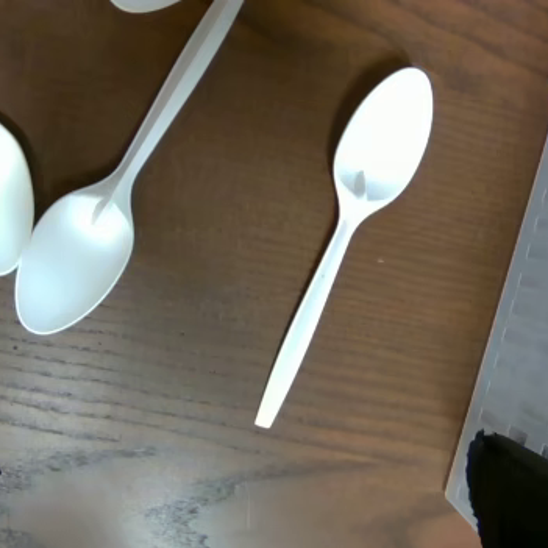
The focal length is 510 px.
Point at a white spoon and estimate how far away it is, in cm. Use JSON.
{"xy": [386, 135], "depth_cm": 21.8}
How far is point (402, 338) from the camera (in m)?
0.24
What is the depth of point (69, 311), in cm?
19.9
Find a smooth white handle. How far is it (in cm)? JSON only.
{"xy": [317, 295], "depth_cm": 23.1}
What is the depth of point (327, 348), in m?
0.24
